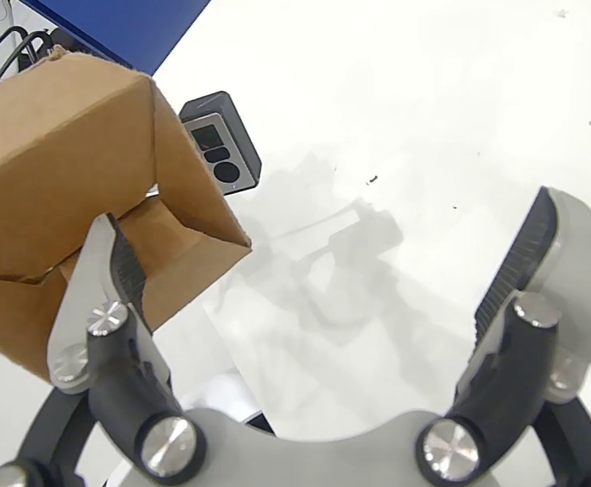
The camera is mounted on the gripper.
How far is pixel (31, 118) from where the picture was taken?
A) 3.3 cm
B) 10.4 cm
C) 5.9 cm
B) 10.4 cm
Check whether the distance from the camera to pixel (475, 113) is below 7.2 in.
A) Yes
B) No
B) No
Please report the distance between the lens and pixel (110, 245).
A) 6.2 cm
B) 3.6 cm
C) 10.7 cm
C) 10.7 cm
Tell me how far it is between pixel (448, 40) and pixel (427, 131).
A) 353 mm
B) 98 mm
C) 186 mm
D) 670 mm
B) 98 mm
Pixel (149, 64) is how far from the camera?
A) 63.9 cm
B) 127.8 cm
B) 127.8 cm
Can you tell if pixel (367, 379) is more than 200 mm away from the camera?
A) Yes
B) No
A) Yes
